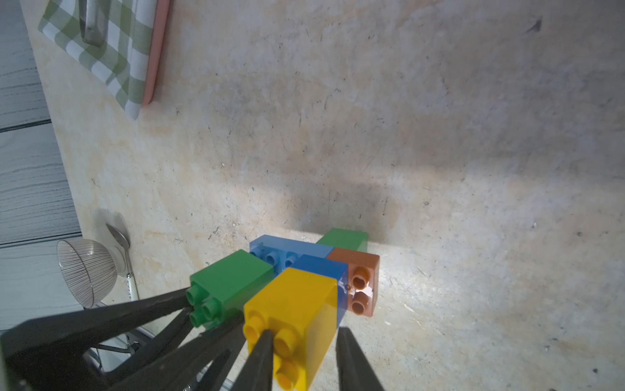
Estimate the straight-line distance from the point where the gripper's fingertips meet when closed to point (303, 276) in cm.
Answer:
2.4

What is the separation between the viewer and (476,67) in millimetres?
133

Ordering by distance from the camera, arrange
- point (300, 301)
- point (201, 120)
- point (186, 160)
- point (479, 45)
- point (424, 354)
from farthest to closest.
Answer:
1. point (186, 160)
2. point (201, 120)
3. point (424, 354)
4. point (479, 45)
5. point (300, 301)

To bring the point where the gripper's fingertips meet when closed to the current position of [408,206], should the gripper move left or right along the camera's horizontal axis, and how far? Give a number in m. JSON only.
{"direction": "right", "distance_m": 0.075}

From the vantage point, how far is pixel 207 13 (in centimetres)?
20.9

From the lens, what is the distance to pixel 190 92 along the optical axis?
0.24 metres

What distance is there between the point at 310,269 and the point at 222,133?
0.592 feet

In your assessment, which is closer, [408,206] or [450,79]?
[450,79]

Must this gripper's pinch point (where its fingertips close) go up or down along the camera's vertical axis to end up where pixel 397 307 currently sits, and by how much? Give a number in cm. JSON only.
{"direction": "down", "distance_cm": 2.9}

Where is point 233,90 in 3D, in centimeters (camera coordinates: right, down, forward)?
(-7.4, -10.8, 21.5)

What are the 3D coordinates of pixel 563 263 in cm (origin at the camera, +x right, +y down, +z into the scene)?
(15.7, 3.2, 13.4)

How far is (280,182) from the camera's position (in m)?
0.21

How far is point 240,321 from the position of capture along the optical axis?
0.11m

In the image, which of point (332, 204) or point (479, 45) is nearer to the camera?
point (479, 45)

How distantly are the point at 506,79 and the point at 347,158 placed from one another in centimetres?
10.4

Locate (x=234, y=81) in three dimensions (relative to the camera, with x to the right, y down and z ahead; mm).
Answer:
(-73, -115, 213)

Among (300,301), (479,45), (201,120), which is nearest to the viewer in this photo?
(300,301)

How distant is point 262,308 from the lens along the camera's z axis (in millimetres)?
90

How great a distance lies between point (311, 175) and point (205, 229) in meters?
0.17

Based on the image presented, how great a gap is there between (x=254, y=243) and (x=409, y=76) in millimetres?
148

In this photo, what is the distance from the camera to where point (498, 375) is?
6.47 inches

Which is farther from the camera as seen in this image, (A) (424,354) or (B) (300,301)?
(A) (424,354)

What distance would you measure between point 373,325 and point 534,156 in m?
0.17

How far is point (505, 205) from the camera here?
0.14 meters

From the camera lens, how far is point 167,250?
335mm

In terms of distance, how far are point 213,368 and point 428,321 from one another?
16.2 cm

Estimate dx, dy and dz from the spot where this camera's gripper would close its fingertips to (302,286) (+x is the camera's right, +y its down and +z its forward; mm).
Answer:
(-4, -16, 9)
